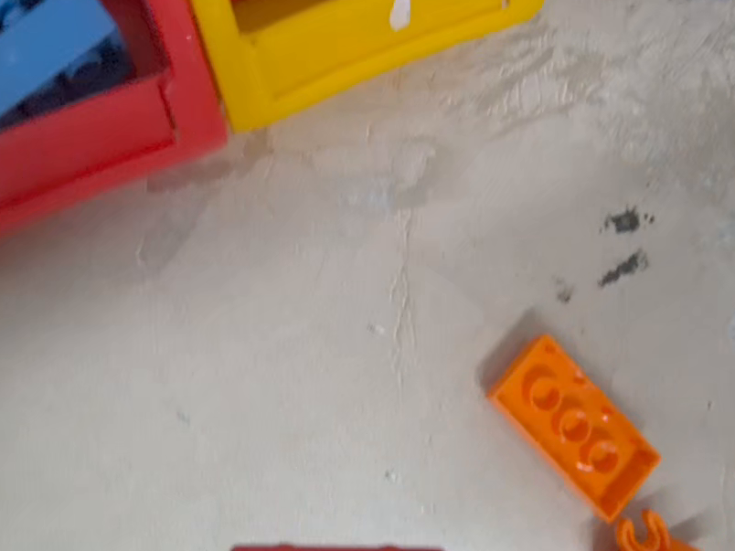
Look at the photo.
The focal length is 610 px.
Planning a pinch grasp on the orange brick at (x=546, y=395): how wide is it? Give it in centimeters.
Best guess: 3.2 cm.
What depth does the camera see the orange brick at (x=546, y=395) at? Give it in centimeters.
Maybe 23.6 cm.
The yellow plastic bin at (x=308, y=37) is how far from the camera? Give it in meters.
The camera is 0.192 m from the yellow plastic bin at (x=308, y=37).
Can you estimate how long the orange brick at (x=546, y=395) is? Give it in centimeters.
Around 6.5 cm, longest side.
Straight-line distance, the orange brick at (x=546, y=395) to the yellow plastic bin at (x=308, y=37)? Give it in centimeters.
Around 14.9 cm.
